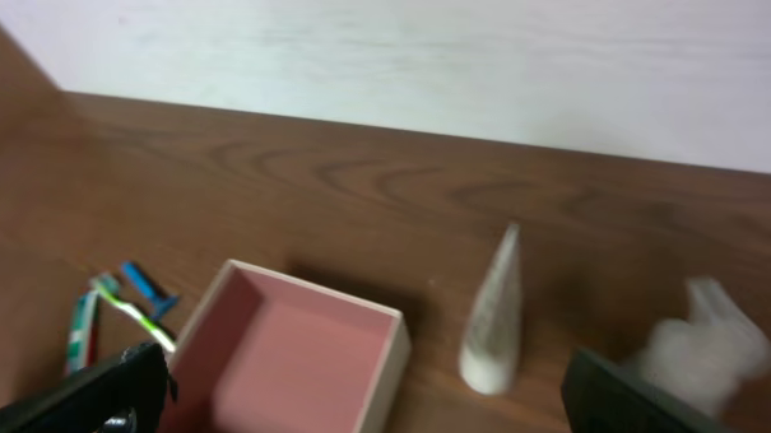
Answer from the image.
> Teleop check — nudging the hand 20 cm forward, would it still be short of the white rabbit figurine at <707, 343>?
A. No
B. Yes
A
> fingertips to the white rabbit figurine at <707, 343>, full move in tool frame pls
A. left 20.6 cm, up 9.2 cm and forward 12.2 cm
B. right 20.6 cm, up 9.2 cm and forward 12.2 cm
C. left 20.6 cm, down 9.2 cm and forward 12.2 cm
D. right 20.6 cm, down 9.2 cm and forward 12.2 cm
D
